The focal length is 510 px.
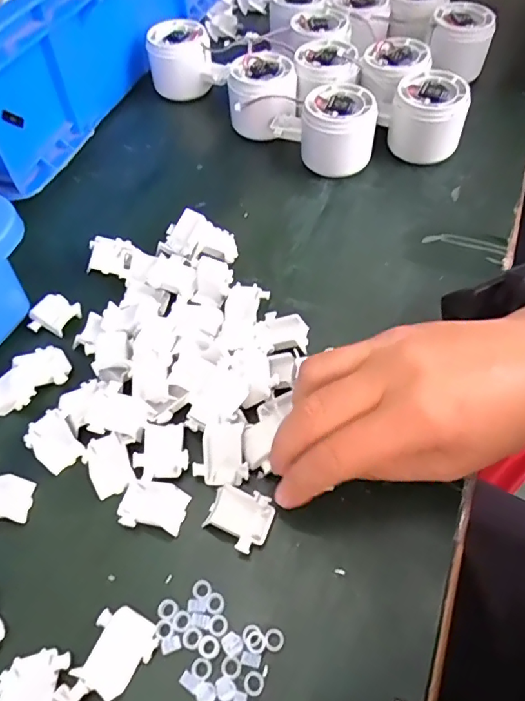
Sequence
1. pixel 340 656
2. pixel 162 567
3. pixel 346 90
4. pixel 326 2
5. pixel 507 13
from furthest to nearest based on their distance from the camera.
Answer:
pixel 507 13 > pixel 326 2 > pixel 346 90 > pixel 162 567 > pixel 340 656

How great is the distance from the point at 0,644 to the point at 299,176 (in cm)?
37.4

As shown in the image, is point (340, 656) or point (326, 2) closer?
point (340, 656)

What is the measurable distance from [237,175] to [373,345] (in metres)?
0.25

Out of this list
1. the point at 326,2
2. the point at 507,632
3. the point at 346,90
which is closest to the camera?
the point at 507,632

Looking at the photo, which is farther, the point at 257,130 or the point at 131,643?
the point at 257,130

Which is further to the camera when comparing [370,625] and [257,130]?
[257,130]

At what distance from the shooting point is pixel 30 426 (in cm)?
29.2

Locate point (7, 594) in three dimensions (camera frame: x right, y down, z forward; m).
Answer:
(-0.125, 0.119, 0.250)

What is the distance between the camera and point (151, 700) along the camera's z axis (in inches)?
8.67

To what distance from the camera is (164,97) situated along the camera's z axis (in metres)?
0.50

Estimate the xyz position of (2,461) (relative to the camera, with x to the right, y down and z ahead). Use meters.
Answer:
(-0.143, 0.061, 0.281)

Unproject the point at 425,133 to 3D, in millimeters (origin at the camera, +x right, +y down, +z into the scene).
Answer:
(129, -170, 402)

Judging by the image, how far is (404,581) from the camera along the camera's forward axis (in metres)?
0.25

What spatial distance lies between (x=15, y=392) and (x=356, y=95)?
0.33 m

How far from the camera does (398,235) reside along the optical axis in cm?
37.8

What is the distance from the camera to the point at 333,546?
0.26 meters

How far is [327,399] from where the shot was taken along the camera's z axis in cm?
22.9

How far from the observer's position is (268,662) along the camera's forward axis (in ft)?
0.75

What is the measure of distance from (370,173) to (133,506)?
0.32 m

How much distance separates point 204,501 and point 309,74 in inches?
14.01

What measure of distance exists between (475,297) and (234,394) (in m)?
0.14

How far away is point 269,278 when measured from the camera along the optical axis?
14.29 inches
